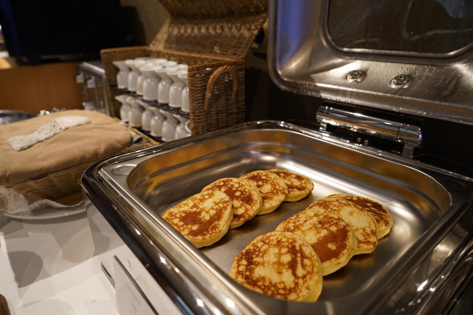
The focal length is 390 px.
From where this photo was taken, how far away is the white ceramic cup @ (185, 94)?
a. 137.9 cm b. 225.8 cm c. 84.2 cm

c. 84.2 cm

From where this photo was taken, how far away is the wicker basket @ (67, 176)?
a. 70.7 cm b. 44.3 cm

a. 70.7 cm

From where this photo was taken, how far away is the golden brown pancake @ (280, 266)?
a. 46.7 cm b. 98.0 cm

a. 46.7 cm

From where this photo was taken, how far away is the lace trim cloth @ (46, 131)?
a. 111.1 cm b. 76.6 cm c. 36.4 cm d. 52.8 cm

b. 76.6 cm

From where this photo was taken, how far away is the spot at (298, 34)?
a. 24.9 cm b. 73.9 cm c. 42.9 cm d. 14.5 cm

b. 73.9 cm

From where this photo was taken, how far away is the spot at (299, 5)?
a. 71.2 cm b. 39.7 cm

a. 71.2 cm

